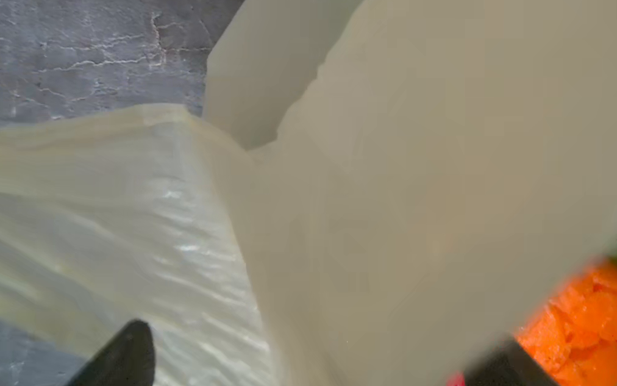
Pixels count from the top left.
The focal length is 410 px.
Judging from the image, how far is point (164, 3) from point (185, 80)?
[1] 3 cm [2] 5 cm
[1] 3 cm
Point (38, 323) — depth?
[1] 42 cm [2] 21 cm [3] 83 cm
[2] 21 cm
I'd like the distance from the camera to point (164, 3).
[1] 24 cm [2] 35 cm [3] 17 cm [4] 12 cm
[3] 17 cm
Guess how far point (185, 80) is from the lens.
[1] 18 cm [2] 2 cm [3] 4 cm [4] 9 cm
[1] 18 cm
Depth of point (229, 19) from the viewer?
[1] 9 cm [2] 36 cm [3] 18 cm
[3] 18 cm
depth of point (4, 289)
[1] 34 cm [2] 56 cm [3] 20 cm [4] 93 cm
[3] 20 cm
